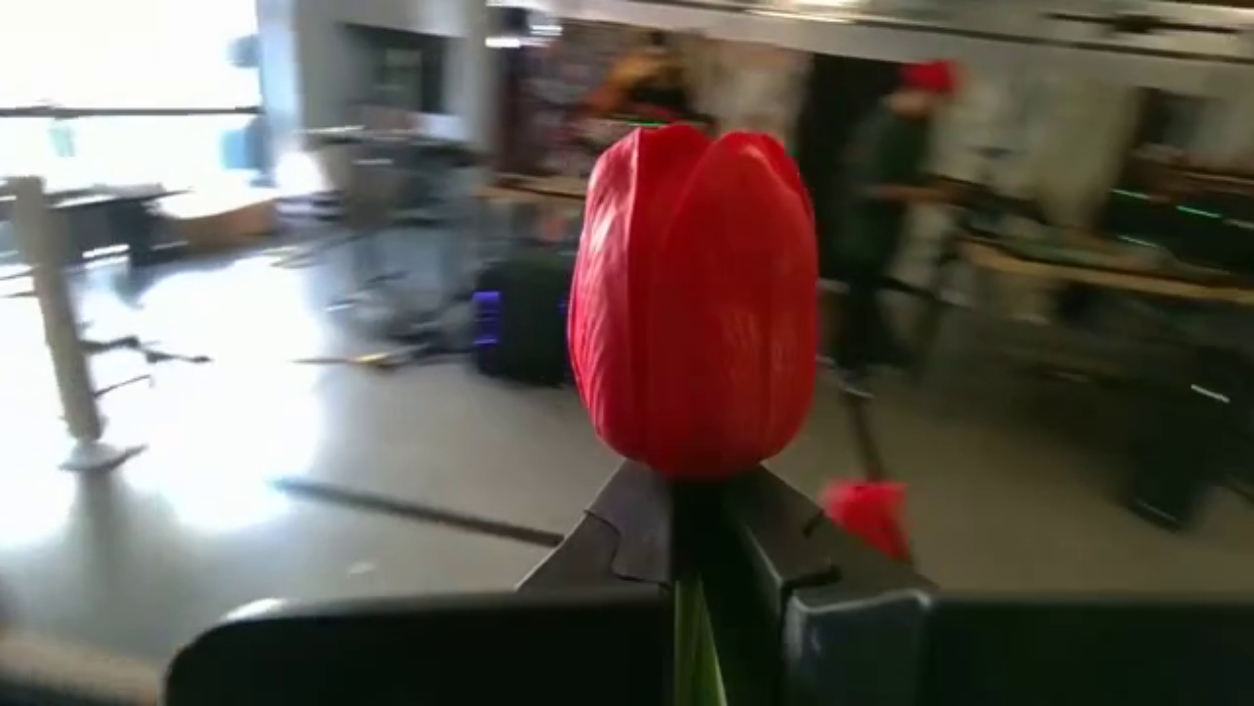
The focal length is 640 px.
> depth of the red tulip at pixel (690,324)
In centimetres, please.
8.0 centimetres.
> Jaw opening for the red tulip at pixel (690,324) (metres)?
Roughly 0.033 metres.
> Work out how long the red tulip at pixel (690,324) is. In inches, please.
It measures roughly 1.8 inches.
